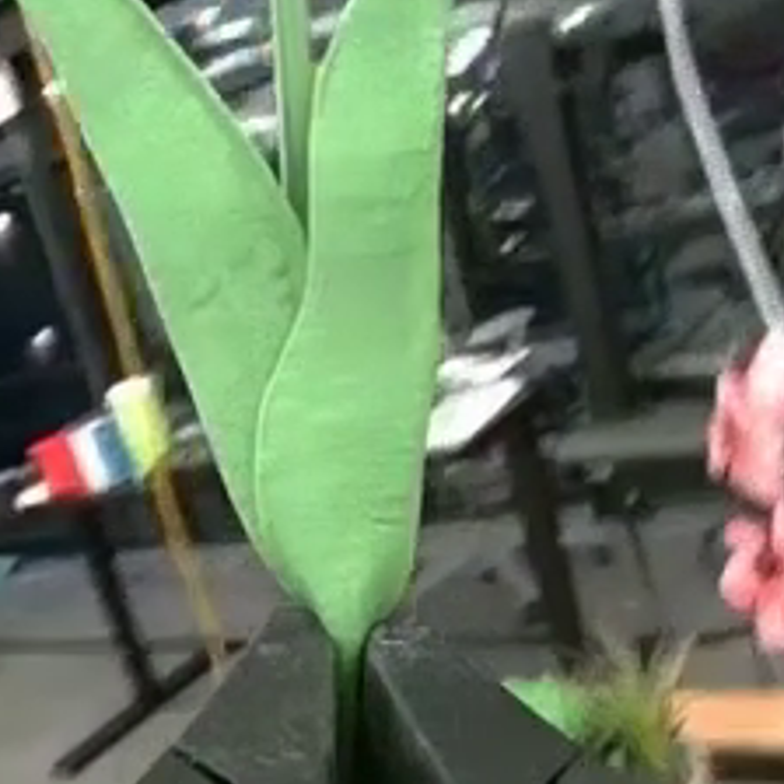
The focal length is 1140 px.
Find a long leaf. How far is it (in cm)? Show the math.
Position in the image: (215, 232)
Edge pixels: (112, 193), (243, 135)
Apparent size = sqrt((243 - 112)**2 + (193 - 135)**2) = 143 px
Actual size ~ 1.4 cm
Depth = focal length * actual size / apparent size = 1140 * 1.4 / 143 = 11.2 cm
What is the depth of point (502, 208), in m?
3.308
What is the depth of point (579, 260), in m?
1.082
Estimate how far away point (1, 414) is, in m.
4.590
